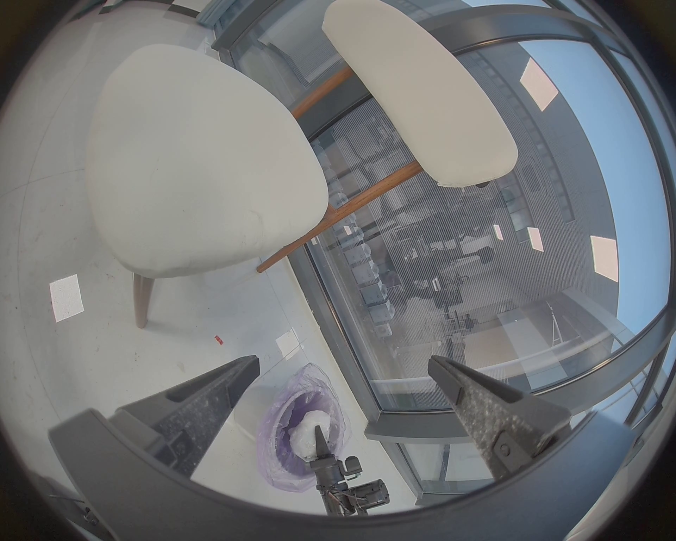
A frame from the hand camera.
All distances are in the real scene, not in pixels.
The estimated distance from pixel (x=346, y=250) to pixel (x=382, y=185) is 43 cm.
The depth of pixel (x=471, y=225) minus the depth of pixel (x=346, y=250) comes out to -24 cm.
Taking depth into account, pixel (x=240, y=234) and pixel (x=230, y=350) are 49 cm apart.
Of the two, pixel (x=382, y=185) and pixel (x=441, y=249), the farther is pixel (x=441, y=249).
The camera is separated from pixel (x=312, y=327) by 79 cm.
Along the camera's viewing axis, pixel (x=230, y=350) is 48 cm out.
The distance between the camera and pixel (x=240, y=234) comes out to 15 cm.
